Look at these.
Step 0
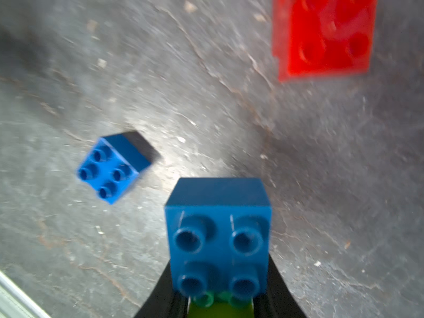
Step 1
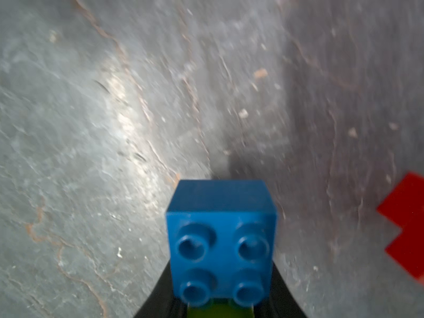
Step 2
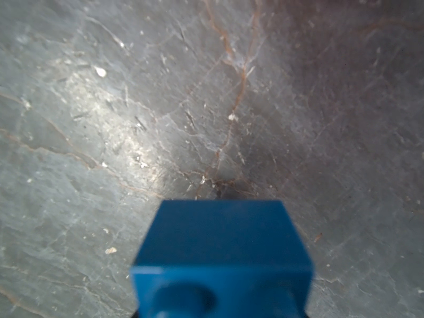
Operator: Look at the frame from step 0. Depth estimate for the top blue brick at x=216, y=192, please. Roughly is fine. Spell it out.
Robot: sixty-six millimetres
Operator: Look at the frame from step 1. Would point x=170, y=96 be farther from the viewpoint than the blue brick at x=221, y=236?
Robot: yes
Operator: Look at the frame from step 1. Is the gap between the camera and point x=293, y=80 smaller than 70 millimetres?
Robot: no
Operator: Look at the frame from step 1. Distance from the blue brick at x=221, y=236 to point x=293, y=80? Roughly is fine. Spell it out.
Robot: eighty-four millimetres
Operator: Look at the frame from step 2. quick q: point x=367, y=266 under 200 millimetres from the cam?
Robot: yes
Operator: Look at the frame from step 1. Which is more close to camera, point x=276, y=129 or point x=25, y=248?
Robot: point x=276, y=129
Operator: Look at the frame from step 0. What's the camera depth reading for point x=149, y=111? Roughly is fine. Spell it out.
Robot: one hundred twenty-five millimetres
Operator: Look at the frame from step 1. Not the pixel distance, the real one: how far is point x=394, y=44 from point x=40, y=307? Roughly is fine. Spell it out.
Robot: two hundred eighty-five millimetres
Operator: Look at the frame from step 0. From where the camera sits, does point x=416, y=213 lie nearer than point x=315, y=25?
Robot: no
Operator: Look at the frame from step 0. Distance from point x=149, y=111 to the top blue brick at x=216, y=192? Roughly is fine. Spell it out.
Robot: eighty-five millimetres
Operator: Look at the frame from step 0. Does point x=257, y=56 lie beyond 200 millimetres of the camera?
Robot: no
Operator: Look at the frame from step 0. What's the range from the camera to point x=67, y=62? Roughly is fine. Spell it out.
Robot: one hundred twenty-five millimetres
